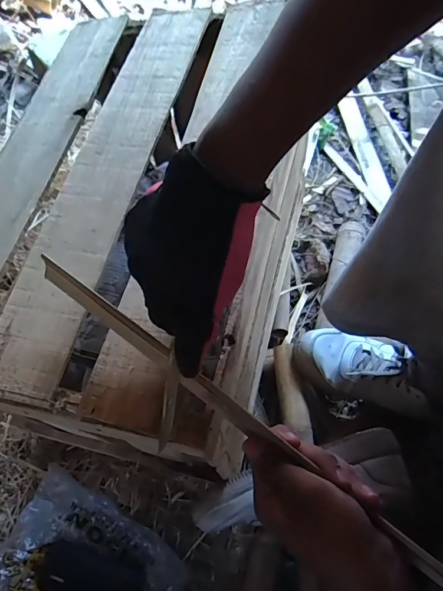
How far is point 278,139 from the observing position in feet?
0.981

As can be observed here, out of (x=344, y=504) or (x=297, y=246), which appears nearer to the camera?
(x=344, y=504)

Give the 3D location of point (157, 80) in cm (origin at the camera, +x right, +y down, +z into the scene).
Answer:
(-8.7, -26.0, 55.4)

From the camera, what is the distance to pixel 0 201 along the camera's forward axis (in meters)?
0.474

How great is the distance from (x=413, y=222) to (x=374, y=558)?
10.64 inches

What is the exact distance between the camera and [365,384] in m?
0.574

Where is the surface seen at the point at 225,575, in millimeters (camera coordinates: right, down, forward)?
(6, 444, 539)

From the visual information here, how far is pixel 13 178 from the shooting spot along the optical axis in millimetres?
491

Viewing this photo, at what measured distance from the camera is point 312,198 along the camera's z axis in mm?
981

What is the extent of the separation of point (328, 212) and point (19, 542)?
0.911 meters

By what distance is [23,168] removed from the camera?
49.9 centimetres

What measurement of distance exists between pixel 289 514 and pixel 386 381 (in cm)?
36.0

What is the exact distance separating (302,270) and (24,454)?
2.159 feet

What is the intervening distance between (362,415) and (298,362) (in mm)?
187

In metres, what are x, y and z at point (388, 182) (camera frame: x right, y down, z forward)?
(0.381, -0.239, 1.003)

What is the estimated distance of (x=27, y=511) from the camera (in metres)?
0.544

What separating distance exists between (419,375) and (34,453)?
25.08 inches

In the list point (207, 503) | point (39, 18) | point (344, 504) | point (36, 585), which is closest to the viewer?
point (344, 504)

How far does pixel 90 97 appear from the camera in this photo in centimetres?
56.1

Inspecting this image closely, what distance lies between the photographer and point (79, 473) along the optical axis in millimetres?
591

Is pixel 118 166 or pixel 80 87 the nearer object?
pixel 118 166

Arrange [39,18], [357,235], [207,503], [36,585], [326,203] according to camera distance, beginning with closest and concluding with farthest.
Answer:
[207,503], [36,585], [357,235], [326,203], [39,18]

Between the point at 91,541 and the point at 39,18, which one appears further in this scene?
the point at 39,18
